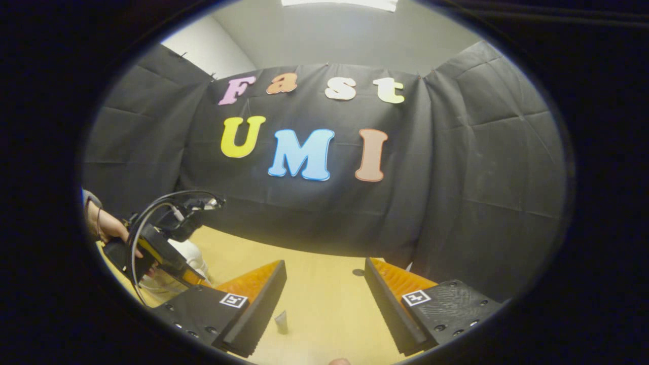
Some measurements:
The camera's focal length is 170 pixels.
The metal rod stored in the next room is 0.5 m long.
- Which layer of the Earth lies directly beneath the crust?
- The mantle
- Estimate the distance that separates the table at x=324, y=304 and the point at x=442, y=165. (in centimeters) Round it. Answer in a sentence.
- A straight line from the table at x=324, y=304 to the point at x=442, y=165 would be 78 centimeters long.
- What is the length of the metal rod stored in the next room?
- The metal rod is 0.5 m long.
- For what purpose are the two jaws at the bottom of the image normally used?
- Gripping and picking up objects
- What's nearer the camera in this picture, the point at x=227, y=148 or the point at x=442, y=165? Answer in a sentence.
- In the comparison between the point at x=227, y=148 and the point at x=442, y=165, the closer to the camera is the point at x=442, y=165.
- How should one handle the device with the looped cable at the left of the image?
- Hold it firmly without pulling the cable
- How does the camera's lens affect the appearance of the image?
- Fisheye distortion with dark, rounded edges
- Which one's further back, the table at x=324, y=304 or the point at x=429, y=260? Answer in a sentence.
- Of the table at x=324, y=304 and the point at x=429, y=260, the one farther from the camera is the point at x=429, y=260.
